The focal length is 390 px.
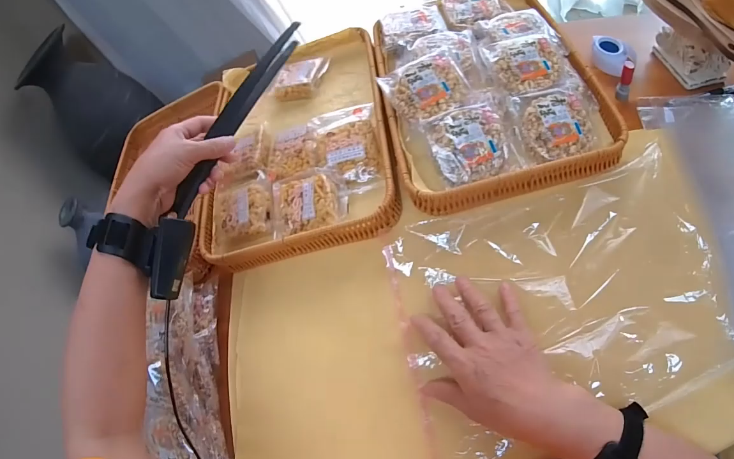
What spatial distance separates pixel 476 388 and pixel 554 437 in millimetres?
73

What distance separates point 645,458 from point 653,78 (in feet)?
1.51

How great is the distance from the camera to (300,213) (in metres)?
0.42

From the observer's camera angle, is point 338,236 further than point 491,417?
Yes

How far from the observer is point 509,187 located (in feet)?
1.21

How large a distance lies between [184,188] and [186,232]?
0.225ft

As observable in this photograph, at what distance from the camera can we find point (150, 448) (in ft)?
1.12

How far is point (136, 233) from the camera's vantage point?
289 mm

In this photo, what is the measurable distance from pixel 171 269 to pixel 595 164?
410mm

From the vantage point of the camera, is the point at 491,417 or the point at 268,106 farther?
the point at 268,106

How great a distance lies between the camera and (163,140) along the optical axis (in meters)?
0.33

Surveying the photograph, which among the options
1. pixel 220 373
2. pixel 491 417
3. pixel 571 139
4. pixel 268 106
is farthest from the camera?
pixel 268 106

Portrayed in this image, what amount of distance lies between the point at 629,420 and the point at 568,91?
1.080ft

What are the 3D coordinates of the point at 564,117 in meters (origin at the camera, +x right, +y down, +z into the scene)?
(0.203, -0.119, 0.359)

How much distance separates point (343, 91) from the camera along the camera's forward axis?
0.53 metres

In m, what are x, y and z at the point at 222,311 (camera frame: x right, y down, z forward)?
(-0.175, 0.097, 0.443)

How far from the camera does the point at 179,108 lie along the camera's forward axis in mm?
622

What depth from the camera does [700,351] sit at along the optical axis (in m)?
0.25

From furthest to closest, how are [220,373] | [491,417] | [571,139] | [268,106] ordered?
[268,106]
[220,373]
[571,139]
[491,417]

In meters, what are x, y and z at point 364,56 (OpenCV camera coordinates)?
(-0.008, -0.248, 0.527)

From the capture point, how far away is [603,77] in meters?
0.42

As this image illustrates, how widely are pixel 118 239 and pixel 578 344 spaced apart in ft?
1.31

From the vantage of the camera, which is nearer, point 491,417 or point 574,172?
point 491,417
